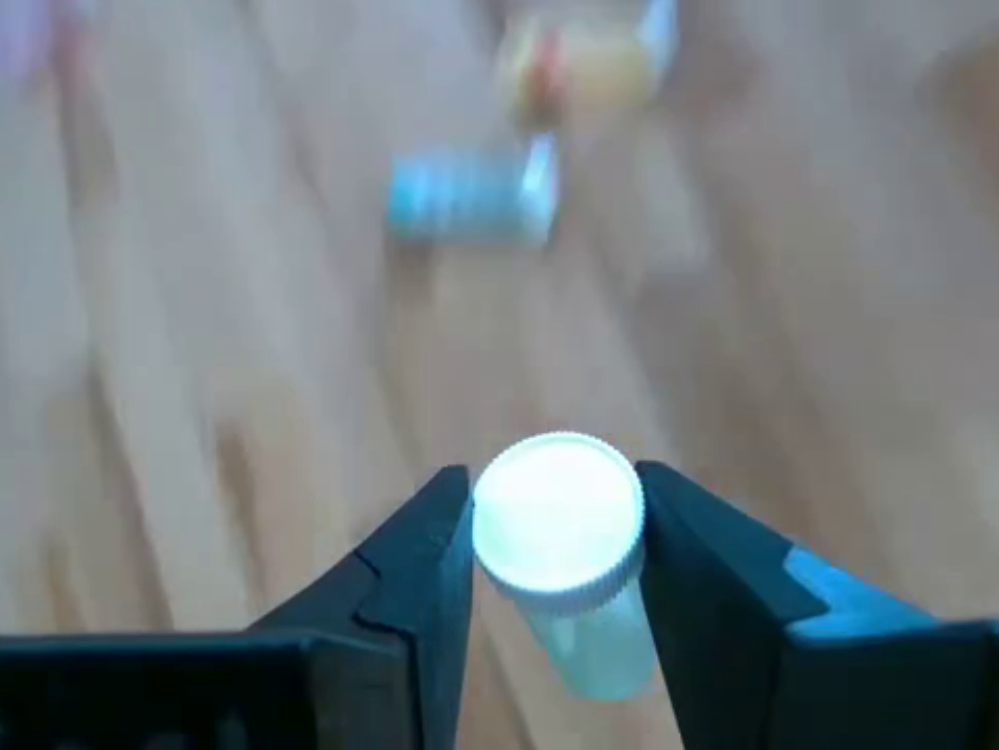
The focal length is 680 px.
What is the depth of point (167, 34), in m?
0.318
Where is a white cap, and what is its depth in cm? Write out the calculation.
Position in the image: (556, 519)
Endpoints: (558, 434), (558, 613)
Span in the image = 613 - 434 = 179 px
Real span ≈ 2.5 cm
Distance from the camera = focal length × real span / span in the image = 680 × 2.5 / 179 = 9.5 cm
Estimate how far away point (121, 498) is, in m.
0.295
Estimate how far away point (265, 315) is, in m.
0.287
